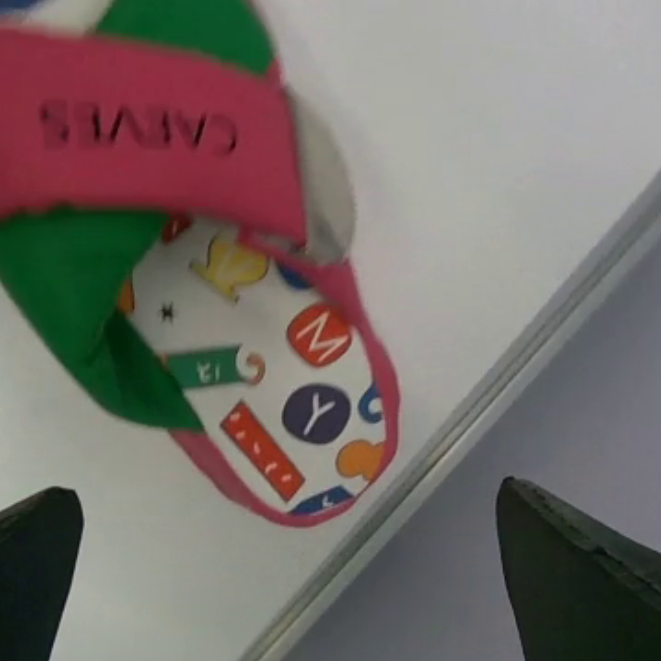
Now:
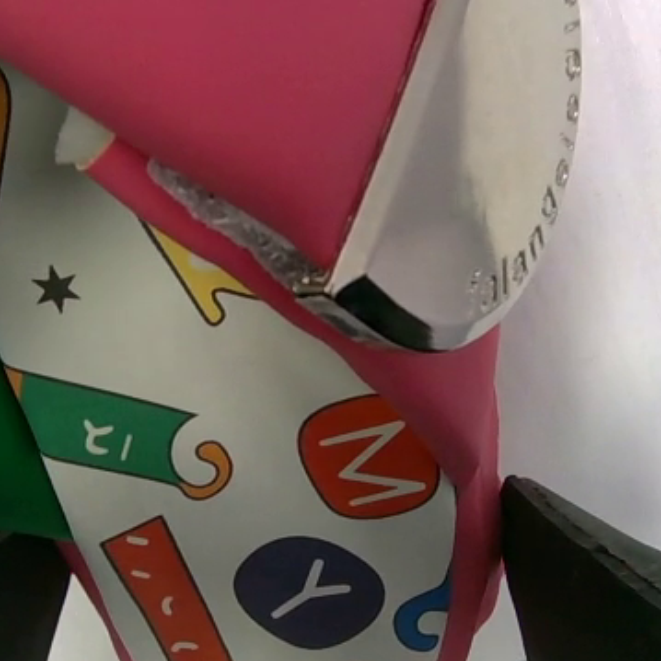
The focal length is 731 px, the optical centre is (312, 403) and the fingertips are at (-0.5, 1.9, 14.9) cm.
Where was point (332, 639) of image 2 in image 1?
[335, 434]
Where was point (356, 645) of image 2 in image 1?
[347, 432]
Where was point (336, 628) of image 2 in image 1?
[335, 427]
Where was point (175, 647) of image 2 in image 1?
[267, 469]
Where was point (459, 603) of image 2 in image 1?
[383, 389]
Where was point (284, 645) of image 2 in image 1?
[315, 446]
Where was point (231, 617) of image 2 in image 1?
[287, 442]
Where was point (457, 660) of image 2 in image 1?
[394, 419]
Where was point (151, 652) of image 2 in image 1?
[256, 478]
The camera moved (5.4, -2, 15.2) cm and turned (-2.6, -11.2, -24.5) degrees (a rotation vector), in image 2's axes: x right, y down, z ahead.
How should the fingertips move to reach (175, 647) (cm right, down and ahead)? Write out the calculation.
Same point in image 1: (267, 469)
Lens distortion: small
With the camera's turn undone = (267, 469) rotated by (2.6, 11.2, 24.5) degrees = (390, 442)
Shift in x = 390 − 175 = 215 px
Pixels from centre = 390 − 312 = 78 px
Depth = (focal length × move right − pixels from centre × move ahead) ÷ shift = (731 × 5.4 − 78 × 15.2) ÷ 215 = (3947.4 − 1185.6) ÷ 215 = 2761.8 ÷ 215 = 12.8 cm
Right of the camera = (x − centre x) × depth ÷ focal length = (175 − 312) × 12.8 ÷ 731 = -2.4 cm
Down from the camera = (y − centre y) × depth ÷ focal length = (647 − 403) × 12.8 ÷ 731 = 4.3 cm
From the fingertips = (right, down, depth) − fingertips = (-2.4, 4.3, 12.8) − (-0.5, 1.9, 14.9) = (-1.9, 2.4, -2.1) cm
If I closed now, would that point be between the fingertips? maybe
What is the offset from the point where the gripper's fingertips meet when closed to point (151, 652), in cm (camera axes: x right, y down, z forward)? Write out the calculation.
Same point in image 1: (256, 478)
Lens distortion: small
With the camera's turn undone = (256, 478) rotated by (2.6, 11.2, 24.5) degrees = (376, 446)
Shift in x = 376 − 151 = 225 px
Pixels from centre = 376 − 312 = 64 px
Depth = (focal length × move right − pixels from centre × move ahead) ÷ shift = (731 × 5.4 − 64 × 15.2) ÷ 225 = (3947.4 − 972.8) ÷ 225 = 2974.6 ÷ 225 = 13.2 cm
Right of the camera = (x − centre x) × depth ÷ focal length = (151 − 312) × 13.2 ÷ 731 = -2.9 cm
Down from the camera = (y − centre y) × depth ÷ focal length = (652 − 403) × 13.2 ÷ 731 = 4.5 cm
From the fingertips = (right, down, depth) − fingertips = (-2.9, 4.5, 13.2) − (-0.5, 1.9, 14.9) = (-2.4, 2.6, -1.7) cm
If I closed now, would that point be between the fingertips? maybe
